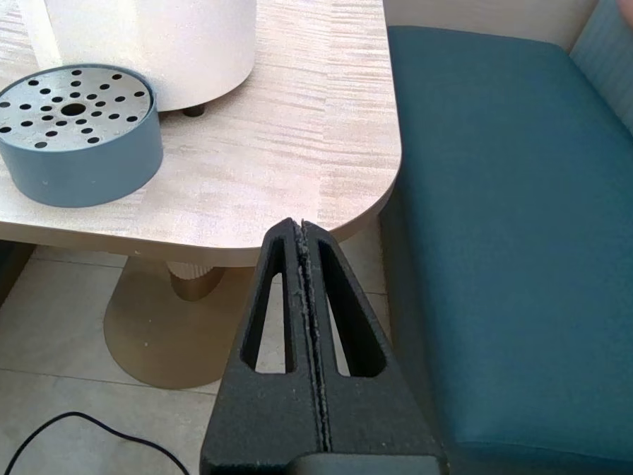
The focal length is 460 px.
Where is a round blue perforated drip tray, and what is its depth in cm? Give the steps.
Location: (73, 119)
Edge pixels: (1, 152), (158, 118)
Size in the image = √((158 − 1)² + (152 − 118)²) = 161 px
Real size ≈ 11.0 cm
Depth = focal length × real size ÷ size in the image = 460 × 11.0 ÷ 161 = 31.4 cm
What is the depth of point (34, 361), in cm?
103.8
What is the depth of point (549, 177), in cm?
85.7
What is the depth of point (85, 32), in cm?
35.5
